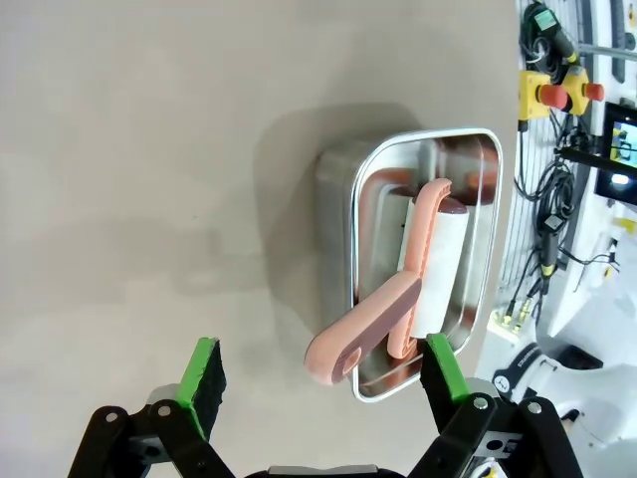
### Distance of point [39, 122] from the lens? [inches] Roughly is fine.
That's 5 inches.

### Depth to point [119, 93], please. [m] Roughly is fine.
Approximately 0.15 meters.

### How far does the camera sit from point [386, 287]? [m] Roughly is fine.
Somewhere near 0.21 meters.

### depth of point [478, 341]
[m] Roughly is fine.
Looks like 0.42 meters.

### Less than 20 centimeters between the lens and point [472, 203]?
no

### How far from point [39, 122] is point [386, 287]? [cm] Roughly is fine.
It comes to 21 centimeters.

